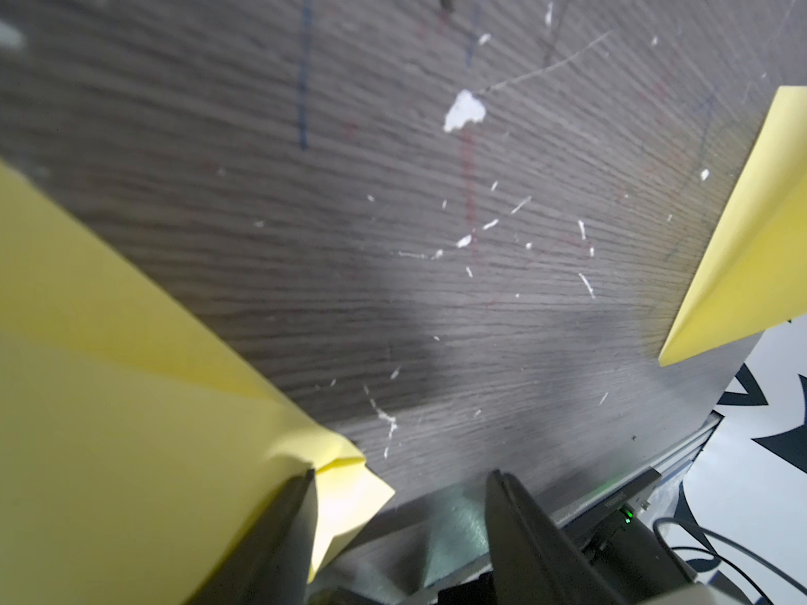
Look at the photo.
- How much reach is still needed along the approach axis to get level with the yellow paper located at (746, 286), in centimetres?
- Approx. 11.5 cm.
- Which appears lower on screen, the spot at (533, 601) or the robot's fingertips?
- The spot at (533, 601).
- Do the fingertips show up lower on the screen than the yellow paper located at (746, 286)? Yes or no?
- Yes.
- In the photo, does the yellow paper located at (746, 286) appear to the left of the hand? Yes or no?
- No
